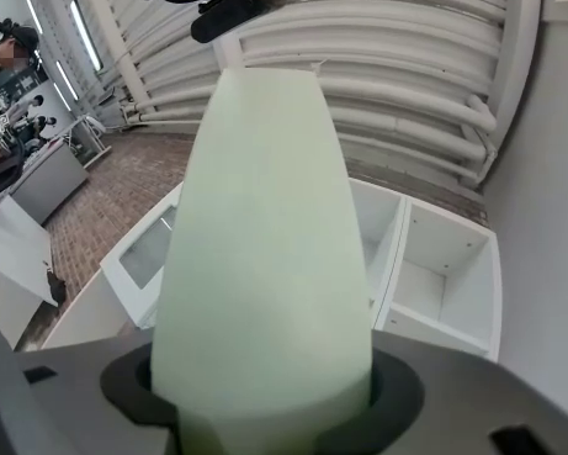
1. I'd like to know the distance between the point at [83, 241] and the point at [407, 162]. [mm] Digits only.
2314
2. I'd like to know the distance between the point at [94, 280] and the point at [178, 280]. [mm] Digits only.
662
3. I'd like to know the distance between the point at [194, 137] and the point at [232, 260]. [mm] Digits only.
2064
4. Depth to the point at [407, 162], please. [mm] Digits only.
1062
5. is the point at [232, 260] further away than 100 millimeters from cam
True or false?
false
6. In terms of depth, which comes first from the camera: the point at [83, 241] or the point at [178, 280]?
point at [178, 280]
